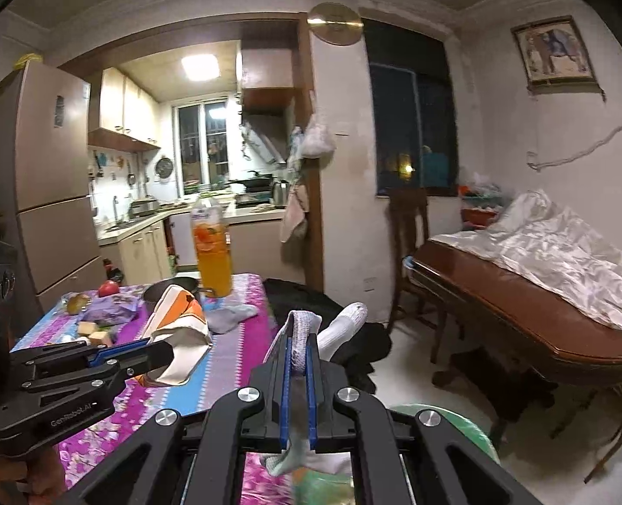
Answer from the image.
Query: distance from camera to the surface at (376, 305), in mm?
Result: Approximately 1798 mm
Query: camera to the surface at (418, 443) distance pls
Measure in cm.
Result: Approximately 5.7 cm
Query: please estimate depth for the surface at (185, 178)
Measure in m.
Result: Approximately 3.354 m
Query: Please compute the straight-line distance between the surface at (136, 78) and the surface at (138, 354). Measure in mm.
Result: Approximately 3087 mm
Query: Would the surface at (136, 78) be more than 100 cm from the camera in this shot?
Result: Yes
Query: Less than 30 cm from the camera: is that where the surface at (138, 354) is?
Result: Yes
